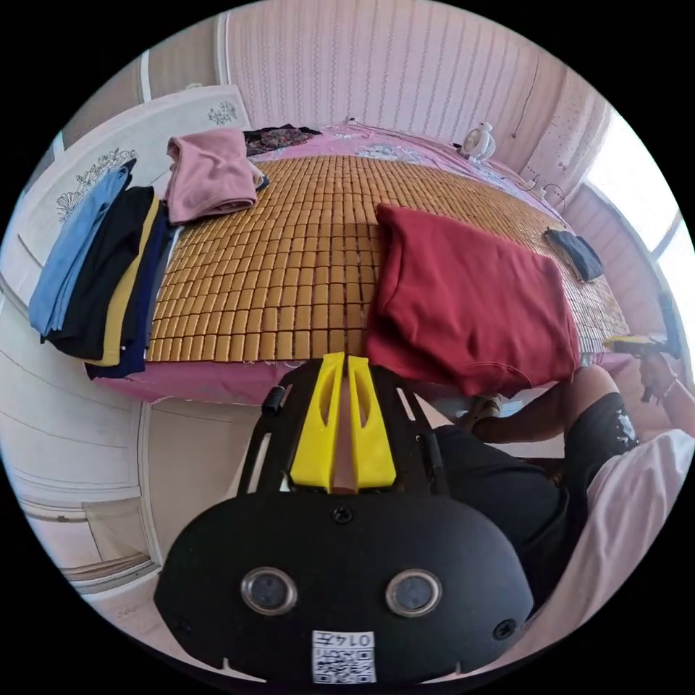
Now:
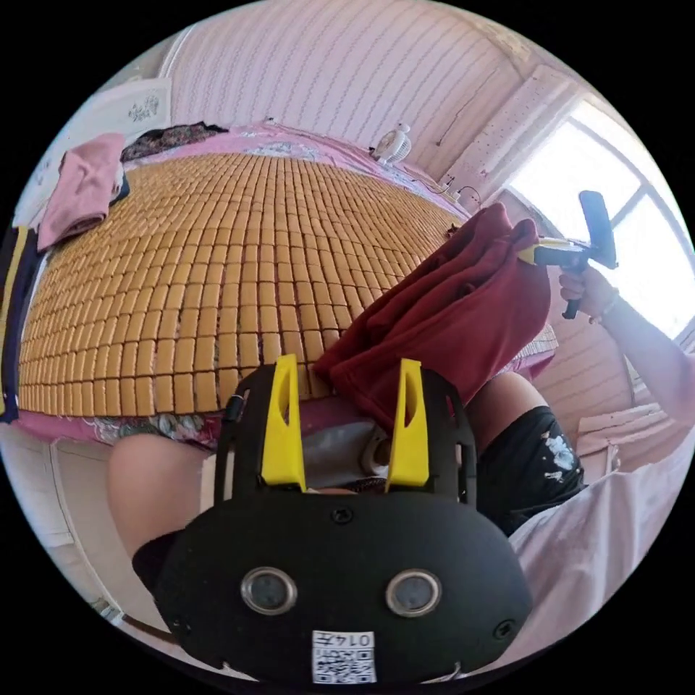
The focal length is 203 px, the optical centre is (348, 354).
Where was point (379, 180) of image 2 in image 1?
[479, 182]
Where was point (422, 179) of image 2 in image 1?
[509, 175]
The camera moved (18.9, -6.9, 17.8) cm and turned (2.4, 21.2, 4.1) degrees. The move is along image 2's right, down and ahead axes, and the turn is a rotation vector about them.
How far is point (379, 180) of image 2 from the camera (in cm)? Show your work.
Same point in image 1: (479, 182)
Lens distortion: too large to triangulate
Estimated depth: about 86.0 cm
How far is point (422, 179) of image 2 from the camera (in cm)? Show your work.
Same point in image 1: (509, 175)
Lens distortion: too large to triangulate
Estimated depth: about 140.2 cm
